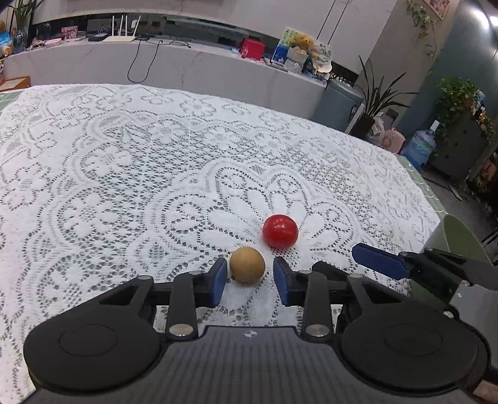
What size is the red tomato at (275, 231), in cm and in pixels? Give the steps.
Real span ~ 3.1 cm
Opposite edges: (262, 231), (298, 231)
Apparent span = 298 - 262 = 36 px
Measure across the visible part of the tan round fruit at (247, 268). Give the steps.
Real span ~ 2.7 cm
Opposite edges: (247, 246), (247, 282)
Apparent span = 282 - 246 = 36 px
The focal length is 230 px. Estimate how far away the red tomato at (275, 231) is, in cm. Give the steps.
Distance = focal length * real span / apparent span = 230 * 3.1 / 36 = 19.8 cm
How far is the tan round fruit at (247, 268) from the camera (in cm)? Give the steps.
Distance = focal length * real span / apparent span = 230 * 2.7 / 36 = 17.2 cm
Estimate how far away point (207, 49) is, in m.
1.154
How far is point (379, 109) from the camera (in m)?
1.571
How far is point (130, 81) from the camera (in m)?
1.123
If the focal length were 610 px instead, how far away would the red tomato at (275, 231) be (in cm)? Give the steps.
Distance = focal length * real span / apparent span = 610 * 3.1 / 36 = 52.5 cm
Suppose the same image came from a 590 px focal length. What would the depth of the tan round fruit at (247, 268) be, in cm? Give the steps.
Distance = focal length * real span / apparent span = 590 * 2.7 / 36 = 44.2 cm
